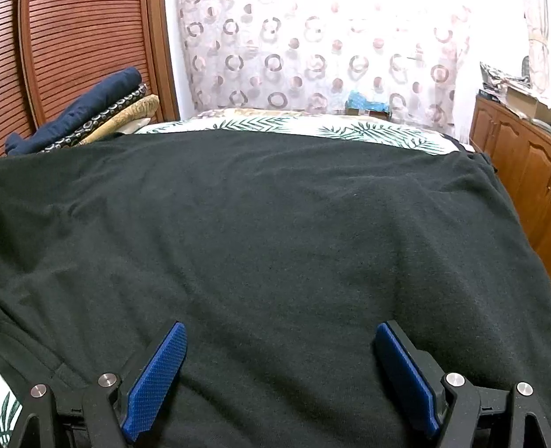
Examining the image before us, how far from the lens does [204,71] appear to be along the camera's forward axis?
1.990 meters

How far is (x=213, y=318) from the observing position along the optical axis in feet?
0.402

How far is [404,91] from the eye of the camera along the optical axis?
1.714 meters

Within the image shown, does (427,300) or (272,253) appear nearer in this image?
(427,300)

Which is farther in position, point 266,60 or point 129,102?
point 266,60

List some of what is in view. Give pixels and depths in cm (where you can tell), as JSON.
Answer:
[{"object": "wooden slatted wardrobe", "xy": [76, 39]}, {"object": "black garment", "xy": [274, 233], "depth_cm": 16.6}]

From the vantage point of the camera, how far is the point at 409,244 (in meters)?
0.132

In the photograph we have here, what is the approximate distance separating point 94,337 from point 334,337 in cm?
12.4

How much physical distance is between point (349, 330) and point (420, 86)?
7.045 ft

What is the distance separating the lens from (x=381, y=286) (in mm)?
126

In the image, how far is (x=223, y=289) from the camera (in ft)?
0.446

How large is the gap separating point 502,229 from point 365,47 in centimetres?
202.8

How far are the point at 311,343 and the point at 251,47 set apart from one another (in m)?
2.223

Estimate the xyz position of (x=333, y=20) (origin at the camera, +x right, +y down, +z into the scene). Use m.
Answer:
(0.401, -1.493, 1.547)

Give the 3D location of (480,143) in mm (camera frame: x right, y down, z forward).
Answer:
(1515, -654, 1562)

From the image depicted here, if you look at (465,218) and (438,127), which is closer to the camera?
(465,218)

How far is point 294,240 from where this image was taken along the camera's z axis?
0.524ft

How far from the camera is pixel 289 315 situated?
0.122m
